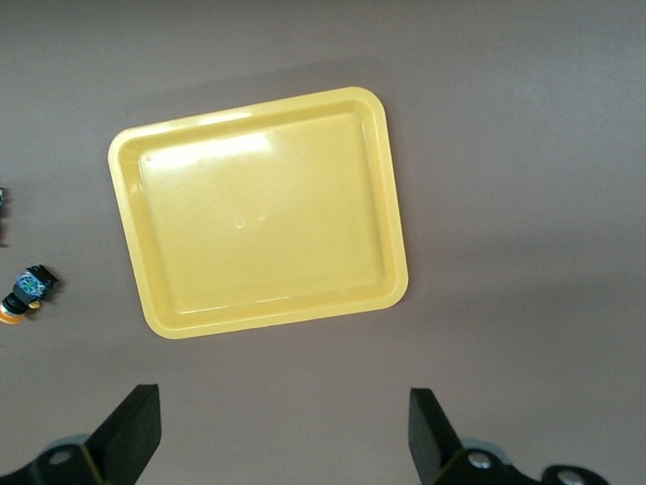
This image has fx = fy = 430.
true distance the yellow tray at (260, 212) to the spot at pixel (59, 157) (cm) = 26.9
Euclidean the spot at pixel (264, 200)–the spot at pixel (559, 439) (cm) = 50.1
the spot at pixel (167, 341) depth estimate (cm) = 56.6
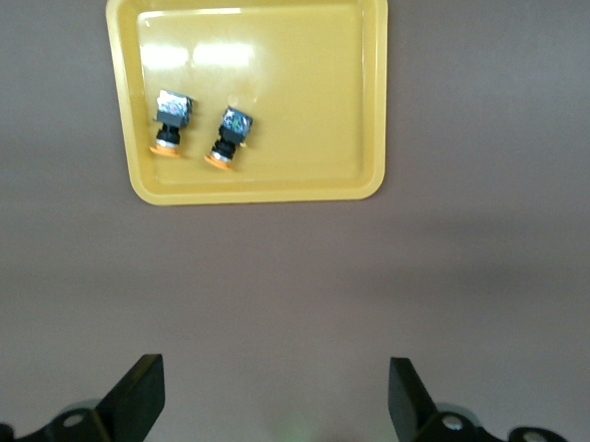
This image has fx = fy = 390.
true distance the yellow tray at (303, 104) to the spot at pixel (490, 426) (cm) = 59.0
Euclidean the spot at pixel (173, 83)–the spot at pixel (297, 8) (cm) = 18.5
the yellow tray at (303, 104) depth estimate (cm) = 50.7
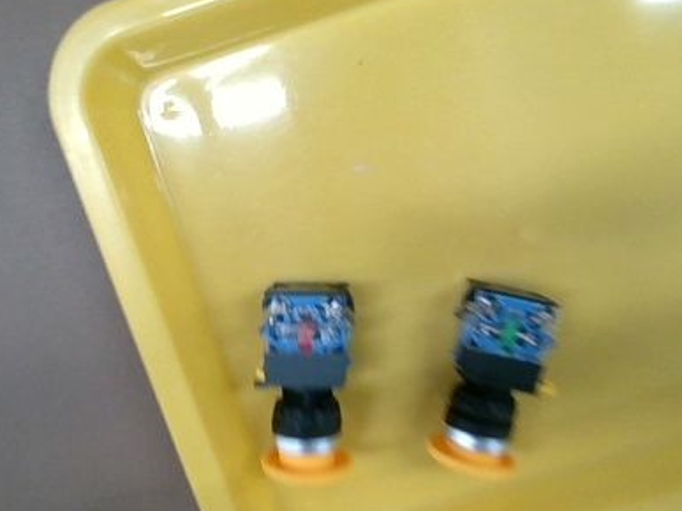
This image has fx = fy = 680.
true distance the spot at pixel (83, 453) to the yellow tray at (637, 134) (cm) = 28.2
Euclidean the spot at pixel (196, 226)–the spot at pixel (370, 490) (cm) = 14.3
the yellow tray at (637, 134) depth estimate (cm) = 28.0
